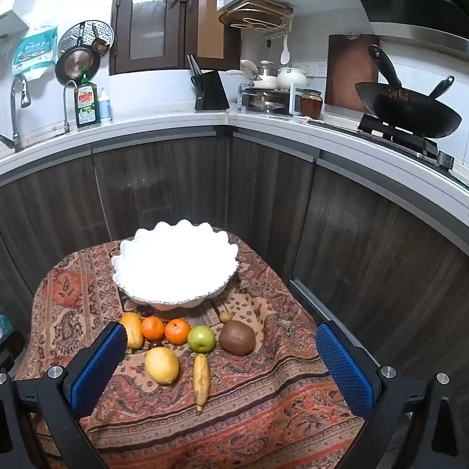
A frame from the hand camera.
the kiwi seen at (237, 338) depth estimate - 36.2 cm
true width of the kiwi seen at (237, 338) - 6.4 cm
the white bowl seen at (177, 267) observed depth - 55.2 cm
3D dist the lemon seen at (162, 365) to the apple seen at (202, 339) - 8.2 cm
